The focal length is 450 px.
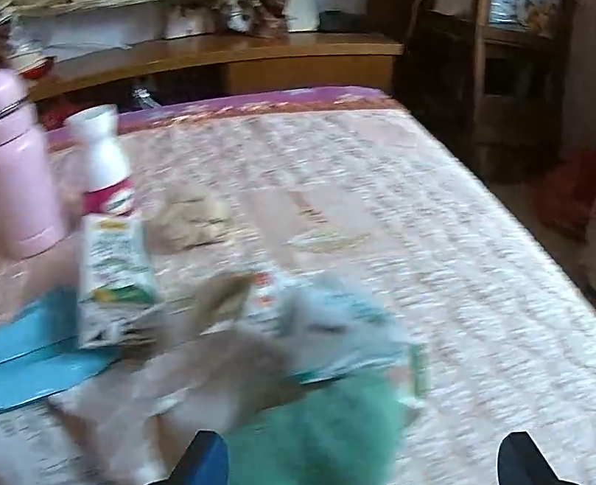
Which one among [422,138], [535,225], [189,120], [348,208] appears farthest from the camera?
[535,225]

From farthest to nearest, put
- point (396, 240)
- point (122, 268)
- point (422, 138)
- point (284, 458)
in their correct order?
point (422, 138) > point (396, 240) > point (122, 268) > point (284, 458)

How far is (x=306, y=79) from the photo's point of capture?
1.36 metres

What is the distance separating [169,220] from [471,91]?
118.5 cm

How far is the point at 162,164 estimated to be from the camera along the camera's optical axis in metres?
0.50

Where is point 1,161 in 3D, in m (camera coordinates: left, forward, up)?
(0.247, 0.314, 0.078)

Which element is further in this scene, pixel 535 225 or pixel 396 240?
pixel 535 225

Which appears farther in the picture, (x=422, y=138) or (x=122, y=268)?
(x=422, y=138)

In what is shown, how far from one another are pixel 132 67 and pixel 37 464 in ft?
4.29

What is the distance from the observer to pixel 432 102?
4.933ft

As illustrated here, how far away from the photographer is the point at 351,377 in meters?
0.18

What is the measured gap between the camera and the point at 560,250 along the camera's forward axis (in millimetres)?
1077

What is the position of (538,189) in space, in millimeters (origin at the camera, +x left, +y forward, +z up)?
(-725, 1247, 188)

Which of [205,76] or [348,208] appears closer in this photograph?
[348,208]

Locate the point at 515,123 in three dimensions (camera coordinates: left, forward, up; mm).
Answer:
(-676, 1303, 407)

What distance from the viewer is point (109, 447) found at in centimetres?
17.4

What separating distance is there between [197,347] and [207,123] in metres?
0.44

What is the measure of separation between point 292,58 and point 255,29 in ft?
0.65

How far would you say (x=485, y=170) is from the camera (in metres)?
1.36

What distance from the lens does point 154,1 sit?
139.5 cm

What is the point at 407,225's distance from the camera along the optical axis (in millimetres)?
382

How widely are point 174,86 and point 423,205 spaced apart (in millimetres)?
1198
